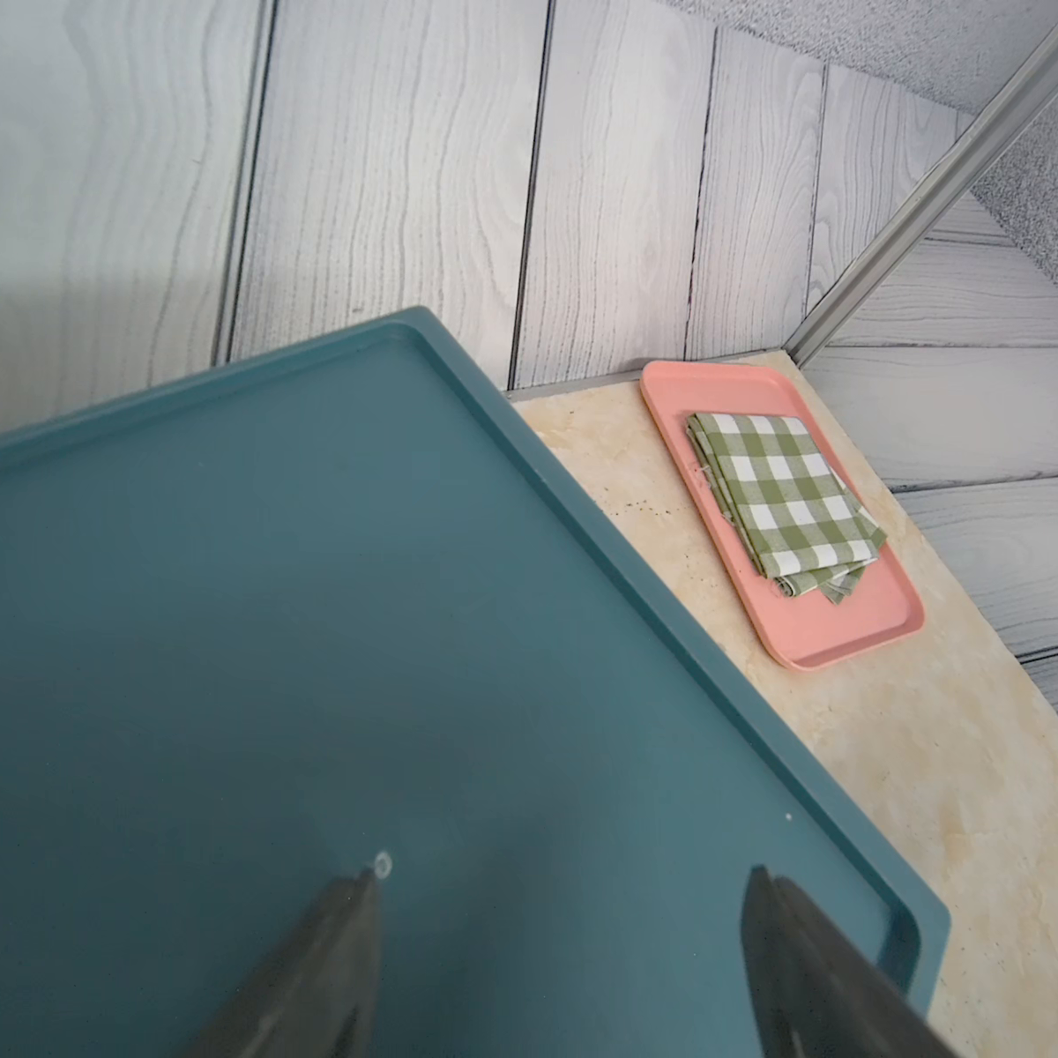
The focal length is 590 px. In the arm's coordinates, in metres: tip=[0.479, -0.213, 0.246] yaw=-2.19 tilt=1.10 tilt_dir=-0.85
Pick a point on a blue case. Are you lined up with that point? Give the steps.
Blue case: pixel (251, 629)
Where the gripper would land, going straight down: (512, 904)
Gap right in the image ≈ -0.053 m
Gap up in the image ≈ 0.041 m
Image right, in the arm's axes = (cos(yaw), sin(yaw)) = (cos(-2.19), sin(-2.19)) = (-0.580, -0.814)
Image up, in the arm's axes = (-sin(yaw), cos(yaw)) = (0.814, -0.580)
Move = gap right × image right + gap up × image up = -0.053 × (-0.580, -0.814) + 0.041 × (0.814, -0.580) = (0.064, 0.019) m
Goal = tip + move = (0.479, -0.213) + (0.064, 0.019) = (0.543, -0.194) m
Distance to move = √(0.064² + 0.019²) = 0.067 m
Lined up (within 0.02 m)? 0.067 ≥ 0.02, so no
